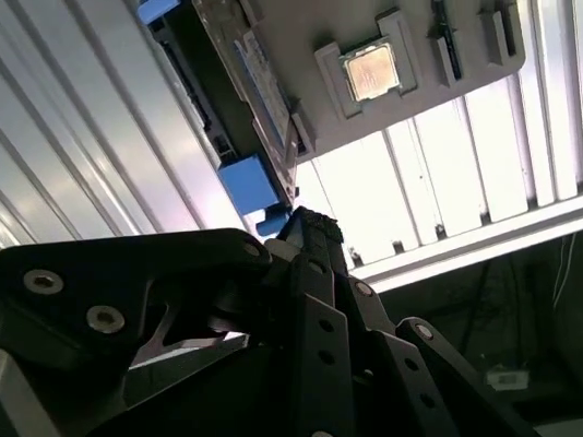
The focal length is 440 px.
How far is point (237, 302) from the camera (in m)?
0.11
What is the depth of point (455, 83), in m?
0.30
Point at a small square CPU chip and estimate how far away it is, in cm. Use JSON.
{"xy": [369, 66], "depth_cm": 30.5}
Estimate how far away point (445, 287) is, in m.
1.39
